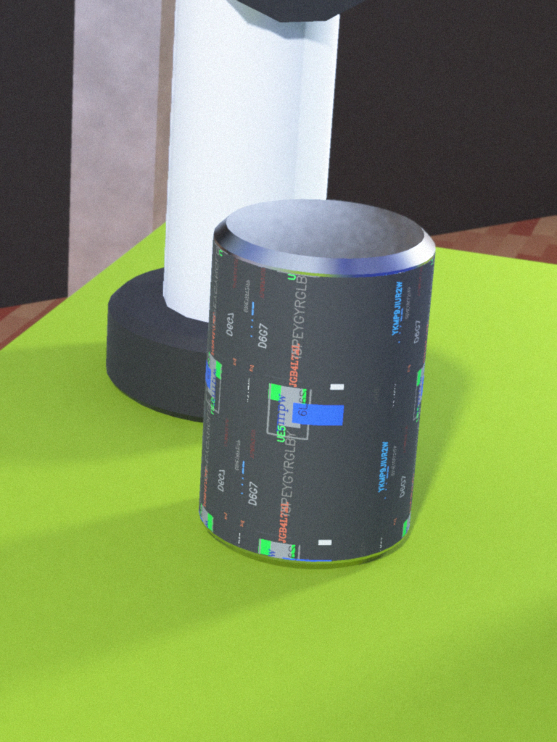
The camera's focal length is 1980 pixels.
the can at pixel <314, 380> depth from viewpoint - 637 mm
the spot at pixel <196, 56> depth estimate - 752 mm
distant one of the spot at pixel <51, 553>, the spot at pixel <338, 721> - the spot at pixel <51, 553>
